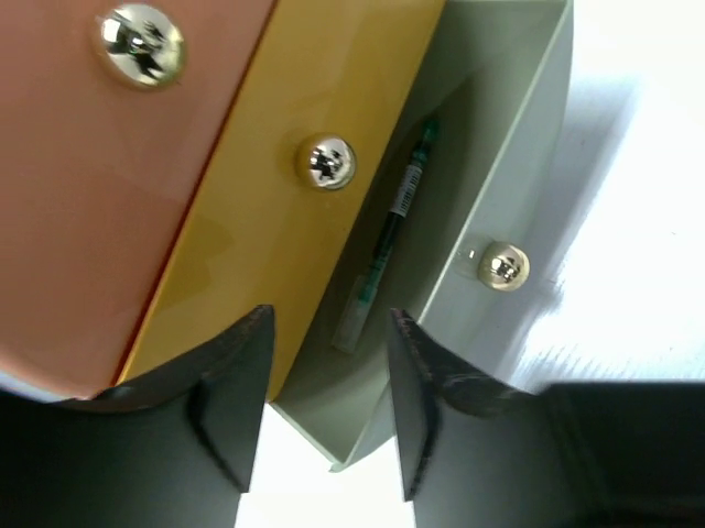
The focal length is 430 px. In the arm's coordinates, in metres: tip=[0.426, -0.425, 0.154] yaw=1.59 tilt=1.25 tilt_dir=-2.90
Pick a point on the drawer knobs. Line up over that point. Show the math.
Drawer knobs: at (327, 162)
Where the gripper would land: (460, 352)
Error right in the picture: about 0.003 m
Error up in the picture: about 0.056 m
Picture right, in the arm's axes = (cos(yaw), sin(yaw)) = (cos(1.59), sin(1.59)) = (-0.019, 1.000)
Picture up, in the arm's axes = (-sin(yaw), cos(yaw)) = (-1.000, -0.019)
Move = error right * picture right + error up * picture up = 0.003 * (-0.019, 1.000) + 0.056 * (-1.000, -0.019) = (-0.056, 0.002) m
Target = tip + move = (0.426, -0.425) + (-0.056, 0.002) = (0.370, -0.423) m
Length of the move = sqrt((-0.056)^2 + 0.002^2) = 0.056 m
Lined up before moving (within 0.02 m)? 0.056 >= 0.02, so no
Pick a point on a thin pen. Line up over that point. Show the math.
Thin pen: at (386, 248)
Where the gripper would land: (460, 352)
Error right in the picture: about -0.020 m
Error up in the picture: about 0.053 m
Picture right, in the arm's axes = (cos(yaw), sin(yaw)) = (cos(1.59), sin(1.59)) = (-0.019, 1.000)
Picture up, in the arm's axes = (-sin(yaw), cos(yaw)) = (-1.000, -0.019)
Move = error right * picture right + error up * picture up = -0.020 * (-0.019, 1.000) + 0.053 * (-1.000, -0.019) = (-0.053, -0.021) m
Target = tip + move = (0.426, -0.425) + (-0.053, -0.021) = (0.373, -0.446) m
Length of the move = sqrt((-0.053)^2 + (-0.021)^2) = 0.057 m
Lined up before moving (within 0.02 m)? 0.057 >= 0.02, so no
